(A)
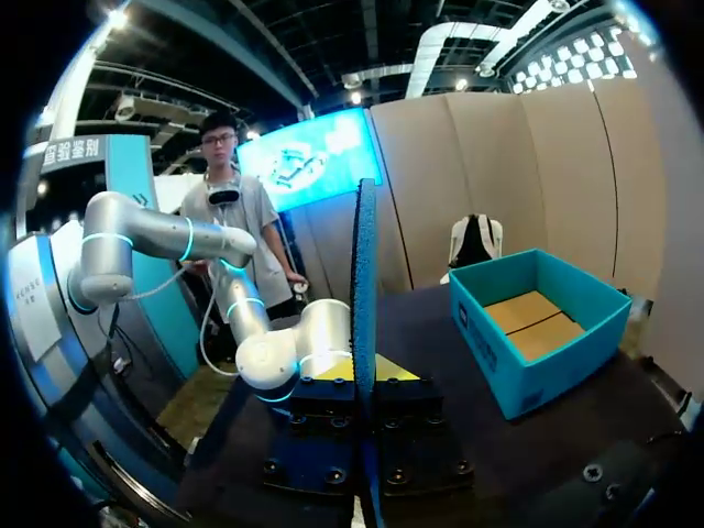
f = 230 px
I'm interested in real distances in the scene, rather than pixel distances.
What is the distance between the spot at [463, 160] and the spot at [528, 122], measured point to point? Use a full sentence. In the real scene, the spot at [463, 160] and the spot at [528, 122] are separated by 2.7 feet, point to point.
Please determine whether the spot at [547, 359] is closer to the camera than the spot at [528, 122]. Yes
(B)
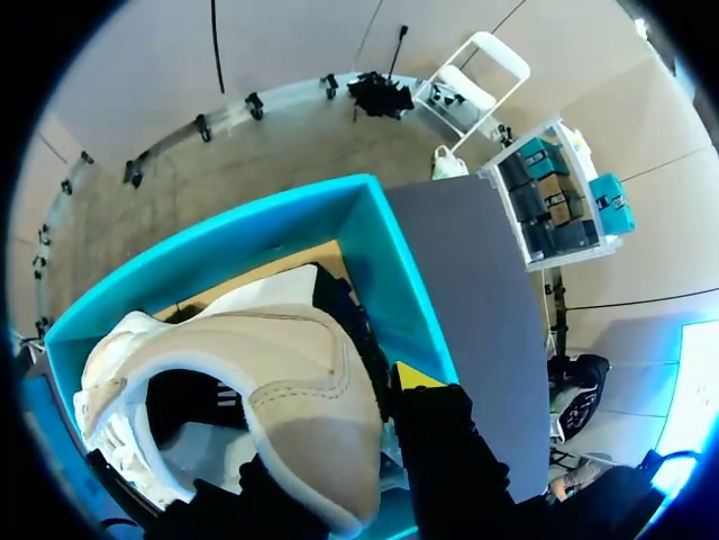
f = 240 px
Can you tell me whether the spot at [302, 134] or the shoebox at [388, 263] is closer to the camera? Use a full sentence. Comparing the spot at [302, 134] with the shoebox at [388, 263], the nearer to the camera is the shoebox at [388, 263].
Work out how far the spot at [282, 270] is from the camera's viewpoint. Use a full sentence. The camera is separated from the spot at [282, 270] by 0.8 feet.
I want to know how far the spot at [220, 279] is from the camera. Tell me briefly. The spot at [220, 279] sits 0.7 feet from the camera.
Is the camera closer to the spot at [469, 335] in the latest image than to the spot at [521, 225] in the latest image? Yes
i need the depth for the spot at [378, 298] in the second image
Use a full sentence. Relative to the camera, the spot at [378, 298] in the second image sits at a depth of 0.7 feet.
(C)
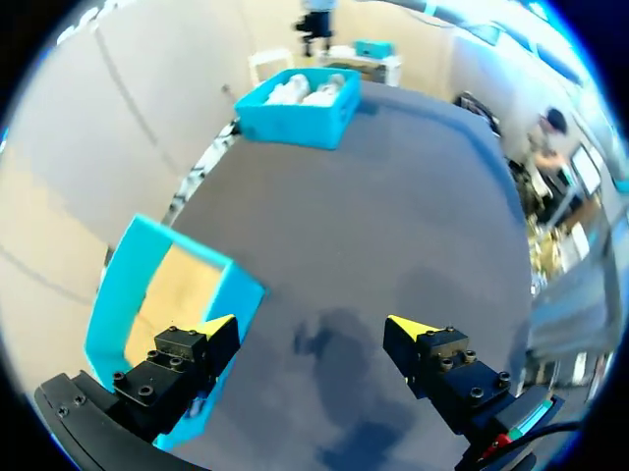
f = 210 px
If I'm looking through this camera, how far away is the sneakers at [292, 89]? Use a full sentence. The sneakers at [292, 89] lie at roughly 1.9 feet from the camera.
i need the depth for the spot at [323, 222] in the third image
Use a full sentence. Looking through the camera, the spot at [323, 222] in the third image is about 1.4 feet away.
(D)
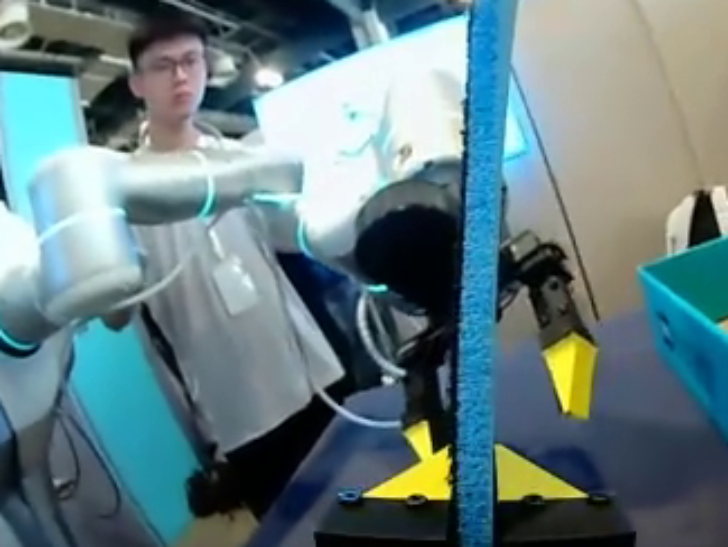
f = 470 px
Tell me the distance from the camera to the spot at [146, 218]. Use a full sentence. The spot at [146, 218] has a depth from the camera of 1.9 feet.
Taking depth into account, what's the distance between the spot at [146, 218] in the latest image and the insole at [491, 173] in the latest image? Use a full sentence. As the crow flies, the spot at [146, 218] in the latest image to the insole at [491, 173] in the latest image is 1.9 feet.
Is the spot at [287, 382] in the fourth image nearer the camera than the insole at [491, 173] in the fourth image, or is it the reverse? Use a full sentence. Looking at the spot at [287, 382] in the fourth image and the insole at [491, 173] in the fourth image, the camera sits closer to the insole at [491, 173] in the fourth image.
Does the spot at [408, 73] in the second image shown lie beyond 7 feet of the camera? No
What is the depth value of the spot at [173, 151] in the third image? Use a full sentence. From where the picture was taken, the spot at [173, 151] in the third image is about 4.3 feet away.
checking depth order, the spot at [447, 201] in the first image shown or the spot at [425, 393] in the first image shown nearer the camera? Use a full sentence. Between the spot at [447, 201] in the first image shown and the spot at [425, 393] in the first image shown, the one that comes first in depth is the spot at [425, 393] in the first image shown.
